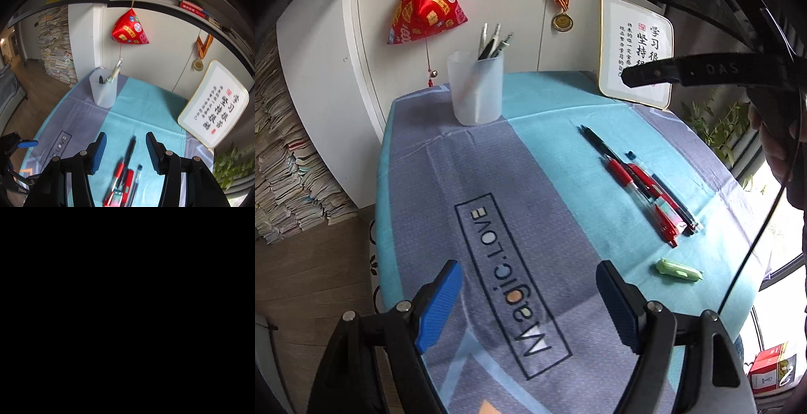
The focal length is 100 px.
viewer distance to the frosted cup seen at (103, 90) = 9.3in.
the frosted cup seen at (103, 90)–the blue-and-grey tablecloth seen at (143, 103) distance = 5.6in.
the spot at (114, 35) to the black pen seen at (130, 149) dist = 15.6in.
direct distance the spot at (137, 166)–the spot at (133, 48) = 21.7in.
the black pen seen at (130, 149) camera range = 8.8in.
